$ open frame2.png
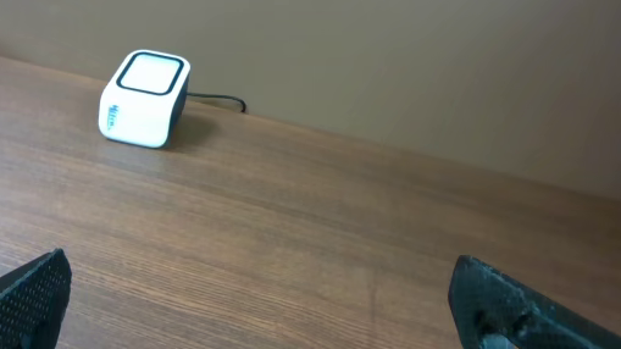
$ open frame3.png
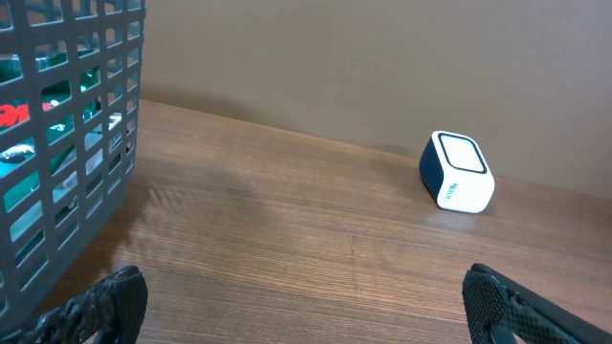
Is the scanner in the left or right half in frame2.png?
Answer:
Left
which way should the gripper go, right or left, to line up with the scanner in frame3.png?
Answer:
Right
